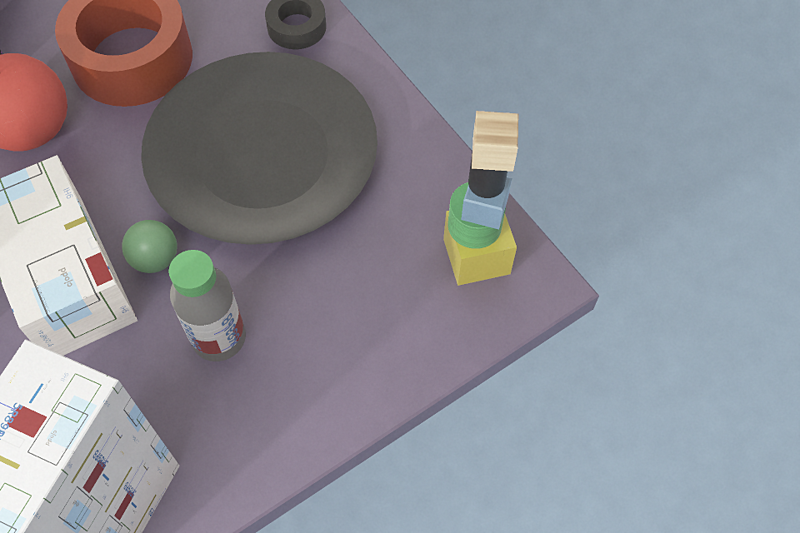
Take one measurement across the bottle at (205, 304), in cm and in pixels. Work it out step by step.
Physical span ≈ 4.1 cm
Edge pixels: (177, 315), (233, 295)
Span in the image = √((233 − 177)² + (315 − 295)²) = 59 px
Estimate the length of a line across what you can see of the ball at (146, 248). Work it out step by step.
Physical span ≈ 4.2 cm
Edge pixels: (130, 265), (168, 227)
Span in the image = √((168 − 130)² + (265 − 227)²) = 54 px
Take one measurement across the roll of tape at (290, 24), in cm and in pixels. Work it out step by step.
Physical span ≈ 5.4 cm
Edge pixels: (267, 24), (325, 24)
Span in the image = 325 − 267 = 58 px
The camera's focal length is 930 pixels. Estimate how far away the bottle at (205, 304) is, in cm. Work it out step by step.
Distance from the camera = focal length × physical span ÷ span in the image = 930 × 4.1 ÷ 59 = 64.6 cm
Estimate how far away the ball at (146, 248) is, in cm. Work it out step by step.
Distance from the camera = focal length × physical span ÷ span in the image = 930 × 4.2 ÷ 54 = 72.3 cm
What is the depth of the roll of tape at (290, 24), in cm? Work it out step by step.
Distance from the camera = focal length × physical span ÷ span in the image = 930 × 5.4 ÷ 58 = 86.6 cm
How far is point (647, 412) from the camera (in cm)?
145.0
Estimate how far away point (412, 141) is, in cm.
82.2
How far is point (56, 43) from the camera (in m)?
0.87
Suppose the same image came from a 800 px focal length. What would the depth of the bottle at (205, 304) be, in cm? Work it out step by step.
Distance from the camera = focal length × physical span ÷ span in the image = 800 × 4.1 ÷ 59 = 55.6 cm
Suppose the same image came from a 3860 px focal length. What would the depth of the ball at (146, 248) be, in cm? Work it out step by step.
Distance from the camera = focal length × physical span ÷ span in the image = 3860 × 4.2 ÷ 54 = 300.2 cm
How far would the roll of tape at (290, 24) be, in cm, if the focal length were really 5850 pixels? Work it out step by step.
Distance from the camera = focal length × physical span ÷ span in the image = 5850 × 5.4 ÷ 58 = 544.7 cm
